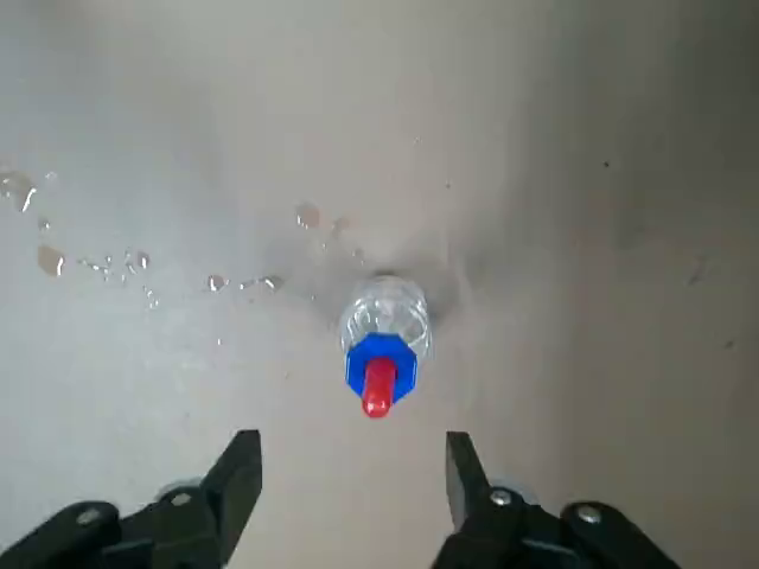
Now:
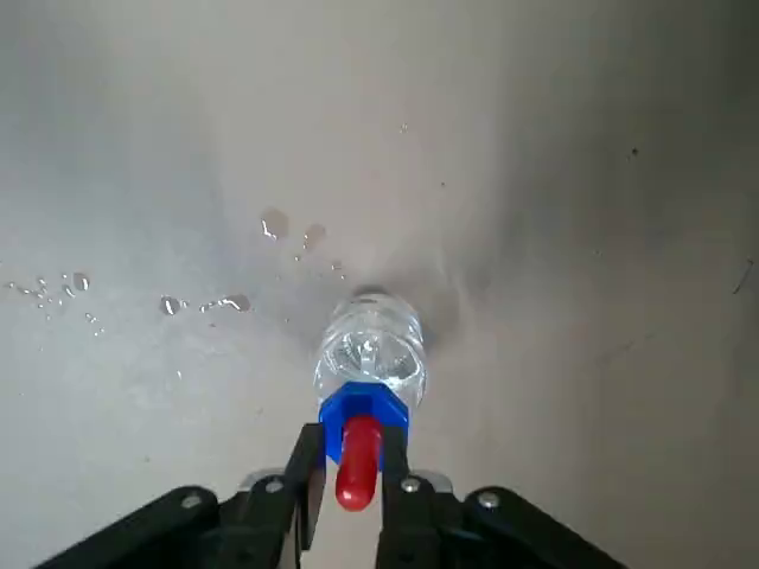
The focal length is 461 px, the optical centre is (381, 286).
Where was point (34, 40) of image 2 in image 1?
[119, 62]
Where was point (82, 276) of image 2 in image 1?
[142, 255]
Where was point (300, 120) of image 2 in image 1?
[332, 130]
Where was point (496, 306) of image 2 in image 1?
[491, 290]
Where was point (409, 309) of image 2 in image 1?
[418, 289]
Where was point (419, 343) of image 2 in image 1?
[425, 315]
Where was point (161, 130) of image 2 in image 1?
[217, 136]
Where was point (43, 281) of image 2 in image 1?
[109, 259]
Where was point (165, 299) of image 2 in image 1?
[211, 277]
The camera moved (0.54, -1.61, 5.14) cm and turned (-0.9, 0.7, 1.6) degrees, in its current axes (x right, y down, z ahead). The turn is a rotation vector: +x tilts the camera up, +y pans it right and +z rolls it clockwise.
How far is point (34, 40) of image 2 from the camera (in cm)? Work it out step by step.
In image 1: (119, 62)
Lens distortion: small
Without the rotation = (119, 62) rotated by (0.9, -0.7, -1.6) degrees = (103, 59)
Disparity in x = 103 - 34 = 69 px
Pixels from centre = 103 - 381 = -278 px
Depth = (focal length * move right - pixels from centre * move ahead) / disparity = (461 * 0.54 - (-278) * 5.14) / 69 = (248.94 - (-1428.92)) / 69 = 1677.86 / 69 = 24.3 cm
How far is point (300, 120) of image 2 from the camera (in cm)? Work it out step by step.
In image 1: (332, 130)
Lens distortion: small
Without the rotation = (332, 130) rotated by (0.9, -0.7, -1.6) degrees = (322, 123)
Disparity in x = 322 - 300 = 22 px
Pixels from centre = 322 - 381 = -59 px
Depth = (focal length * move right - pixels from centre * move ahead) / disparity = (461 * 0.54 - (-59) * 5.14) / 22 = (248.94 - (-303.26)) / 22 = 552.2 / 22 = 25.1 cm
